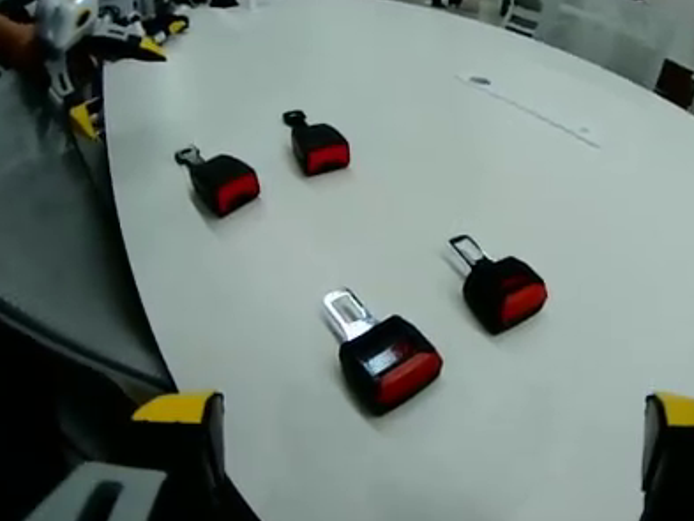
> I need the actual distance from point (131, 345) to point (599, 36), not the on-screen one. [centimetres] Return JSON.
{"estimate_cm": 139.3}
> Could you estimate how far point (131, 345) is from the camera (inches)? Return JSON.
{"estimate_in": 9.1}
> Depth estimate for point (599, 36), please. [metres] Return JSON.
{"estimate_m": 0.850}
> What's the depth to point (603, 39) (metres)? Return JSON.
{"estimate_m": 0.841}
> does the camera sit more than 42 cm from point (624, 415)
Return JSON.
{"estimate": false}
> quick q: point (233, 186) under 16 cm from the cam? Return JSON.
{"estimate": false}
